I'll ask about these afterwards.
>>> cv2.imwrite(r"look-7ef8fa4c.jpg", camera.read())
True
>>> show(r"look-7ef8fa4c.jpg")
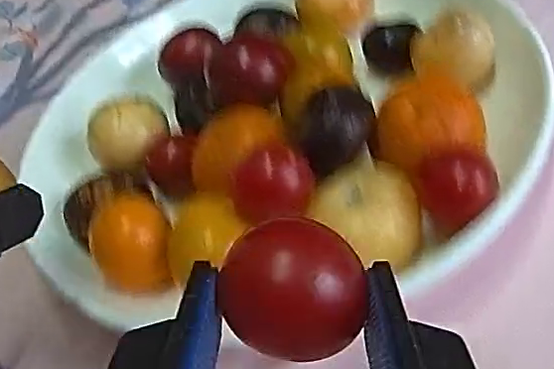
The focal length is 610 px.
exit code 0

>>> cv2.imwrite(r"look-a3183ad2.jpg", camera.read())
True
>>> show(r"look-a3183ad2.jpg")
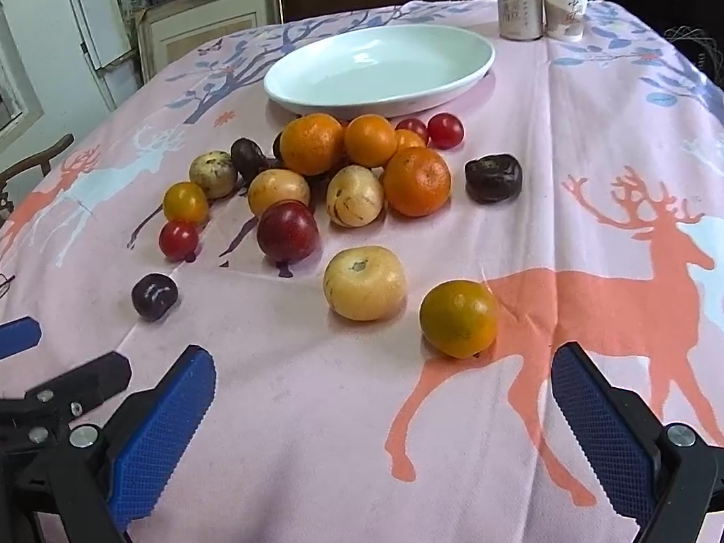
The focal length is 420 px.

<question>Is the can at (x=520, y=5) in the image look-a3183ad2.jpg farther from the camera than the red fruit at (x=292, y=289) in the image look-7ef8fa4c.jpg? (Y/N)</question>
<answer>Y</answer>
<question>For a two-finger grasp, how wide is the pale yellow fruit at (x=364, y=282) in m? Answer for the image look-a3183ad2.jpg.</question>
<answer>0.043</answer>
